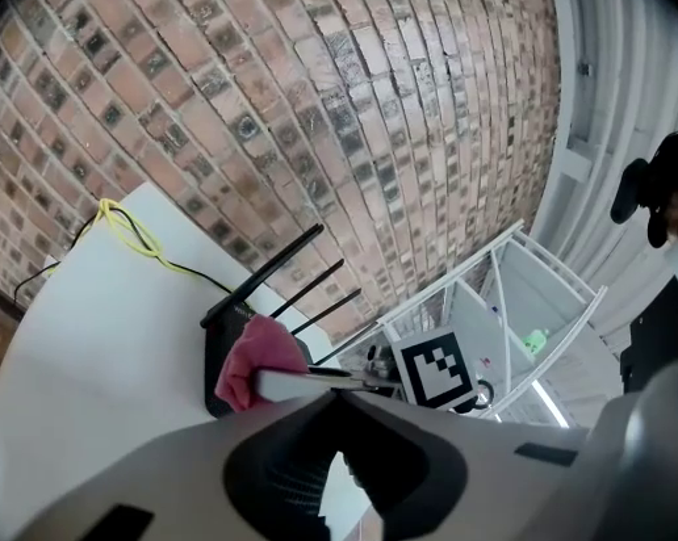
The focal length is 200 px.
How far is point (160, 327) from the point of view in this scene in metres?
0.186

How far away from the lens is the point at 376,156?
47.7 cm

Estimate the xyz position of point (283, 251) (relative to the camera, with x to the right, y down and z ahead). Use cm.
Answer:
(-6.7, -2.3, 23.3)

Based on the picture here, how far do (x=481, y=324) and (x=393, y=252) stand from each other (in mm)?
679

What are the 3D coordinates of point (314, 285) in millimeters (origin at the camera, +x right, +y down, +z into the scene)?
(-47, 29, 381)

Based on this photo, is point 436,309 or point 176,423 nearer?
point 176,423

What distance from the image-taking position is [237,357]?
15.5 cm

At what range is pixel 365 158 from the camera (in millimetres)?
469

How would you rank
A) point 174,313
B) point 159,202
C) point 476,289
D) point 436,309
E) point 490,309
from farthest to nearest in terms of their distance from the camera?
point 476,289, point 436,309, point 490,309, point 159,202, point 174,313

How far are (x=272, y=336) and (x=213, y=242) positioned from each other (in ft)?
1.231

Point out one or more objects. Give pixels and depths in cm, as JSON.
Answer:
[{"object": "router", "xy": [217, 347], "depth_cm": 21.9}, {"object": "cloth", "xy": [254, 357], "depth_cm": 16.1}]

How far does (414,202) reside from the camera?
61.8 cm

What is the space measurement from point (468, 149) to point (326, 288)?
2.283 feet

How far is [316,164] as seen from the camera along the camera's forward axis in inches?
17.12

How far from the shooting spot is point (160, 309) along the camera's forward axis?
0.201 metres

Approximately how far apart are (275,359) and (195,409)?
0.123 metres

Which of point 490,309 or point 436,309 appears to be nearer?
point 490,309

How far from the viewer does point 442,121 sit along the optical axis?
46.8 cm
